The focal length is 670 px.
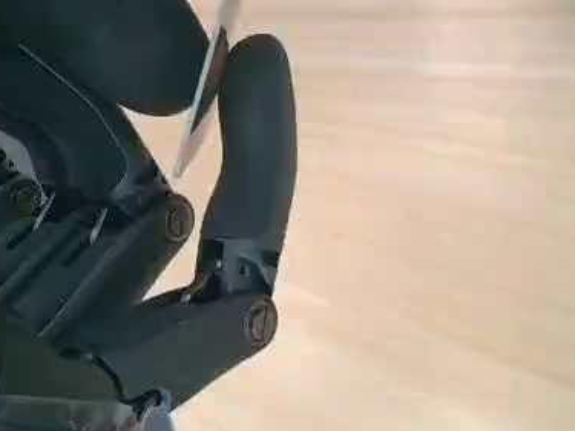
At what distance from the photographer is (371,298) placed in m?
0.278

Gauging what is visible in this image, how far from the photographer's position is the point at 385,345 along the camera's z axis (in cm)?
28.7

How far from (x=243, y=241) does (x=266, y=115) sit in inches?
0.98

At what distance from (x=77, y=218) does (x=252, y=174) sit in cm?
3.7

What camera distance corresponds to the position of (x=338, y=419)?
0.337 metres

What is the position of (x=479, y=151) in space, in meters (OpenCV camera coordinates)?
(0.059, -0.020, 0.212)

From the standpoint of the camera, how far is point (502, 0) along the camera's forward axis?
18.3 centimetres

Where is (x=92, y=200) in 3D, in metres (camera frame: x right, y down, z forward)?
(-0.040, -0.003, 0.134)

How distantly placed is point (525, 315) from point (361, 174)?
73 mm

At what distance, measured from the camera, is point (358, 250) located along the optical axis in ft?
0.882

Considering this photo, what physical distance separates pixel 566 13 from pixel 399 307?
13.2 cm

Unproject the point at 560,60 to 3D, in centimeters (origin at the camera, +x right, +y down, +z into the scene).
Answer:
(7.2, -4.2, 18.2)

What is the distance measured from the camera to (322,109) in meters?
0.243

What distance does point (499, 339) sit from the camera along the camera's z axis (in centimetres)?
24.6

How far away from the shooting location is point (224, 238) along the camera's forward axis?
0.420 feet

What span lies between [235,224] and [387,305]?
15.8 cm

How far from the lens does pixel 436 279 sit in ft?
0.820
